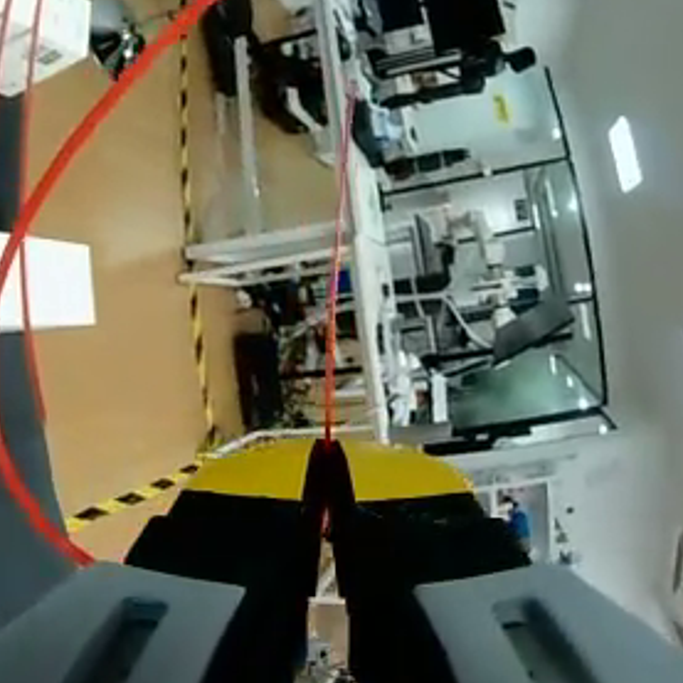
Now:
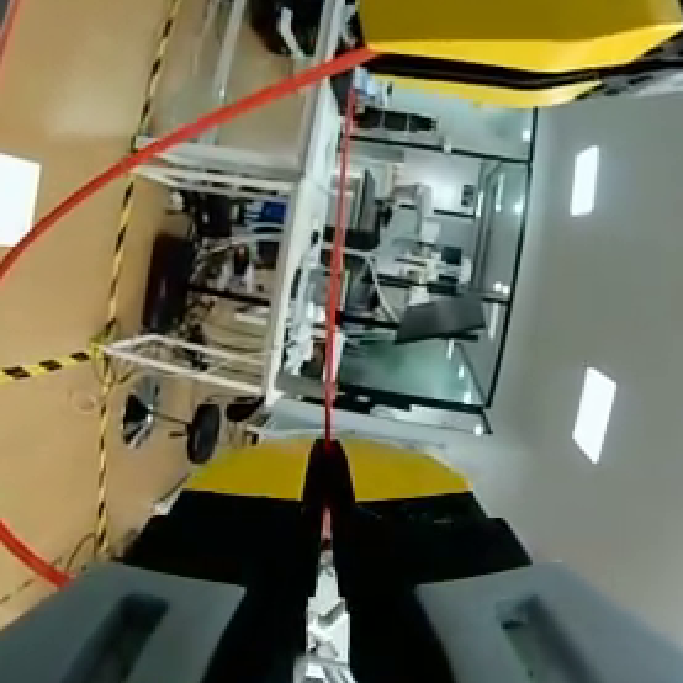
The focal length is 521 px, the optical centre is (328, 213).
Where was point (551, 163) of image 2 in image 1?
[588, 151]
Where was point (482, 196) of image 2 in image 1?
[535, 206]
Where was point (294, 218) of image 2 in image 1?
[359, 278]
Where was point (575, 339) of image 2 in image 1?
[668, 306]
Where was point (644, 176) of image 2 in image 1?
[677, 125]
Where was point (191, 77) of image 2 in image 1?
[221, 178]
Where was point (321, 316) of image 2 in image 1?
[415, 363]
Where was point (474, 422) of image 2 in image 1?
[597, 423]
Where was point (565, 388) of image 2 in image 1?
[673, 357]
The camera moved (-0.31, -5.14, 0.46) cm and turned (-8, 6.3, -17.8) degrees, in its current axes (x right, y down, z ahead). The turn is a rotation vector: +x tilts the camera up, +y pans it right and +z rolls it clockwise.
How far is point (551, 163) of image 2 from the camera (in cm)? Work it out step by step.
Same point in image 1: (588, 151)
Lens distortion: too large to triangulate
Estimated depth ~ 547.2 cm
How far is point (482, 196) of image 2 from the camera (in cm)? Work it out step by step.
Same point in image 1: (535, 206)
Lens distortion: too large to triangulate
Estimated depth ~ 582.5 cm
